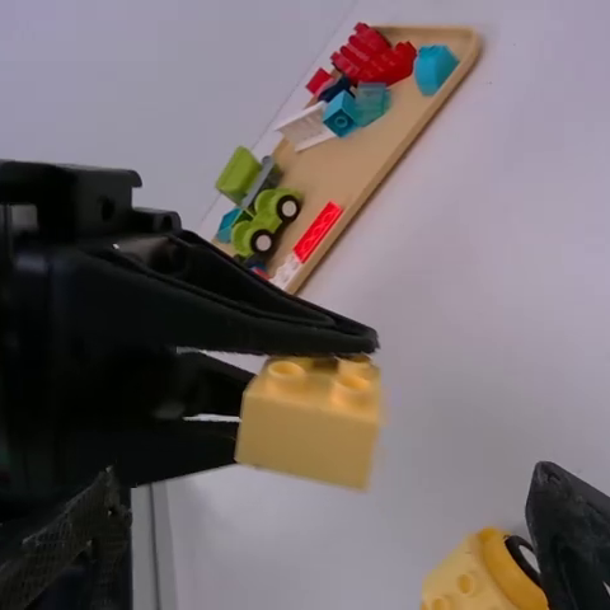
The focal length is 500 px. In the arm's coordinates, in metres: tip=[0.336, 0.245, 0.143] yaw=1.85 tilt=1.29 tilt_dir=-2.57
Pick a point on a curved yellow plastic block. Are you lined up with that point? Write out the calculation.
Curved yellow plastic block: pixel (310, 412)
Going straight down, the gripper lands: right of the image
Error right in the image ≈ -0.009 m
Error up in the image ≈ 0.022 m
Image right, in the arm's axes = (cos(yaw), sin(yaw)) = (cos(1.85), sin(1.85)) = (-0.276, 0.961)
Image up, in the arm's axes = (-sin(yaw), cos(yaw)) = (-0.961, -0.276)
Move = error right · image right + error up · image up = -0.009 · (-0.276, 0.961) + 0.022 · (-0.961, -0.276) = (-0.019, -0.015) m
New position = tip + move = (0.336, 0.245) + (-0.019, -0.015) = (0.317, 0.230) m
Distance to move = √((-0.019)² + (-0.015)²) = 0.024 m
Lined up (within 0.02 m)? 0.024 ≥ 0.02, so no
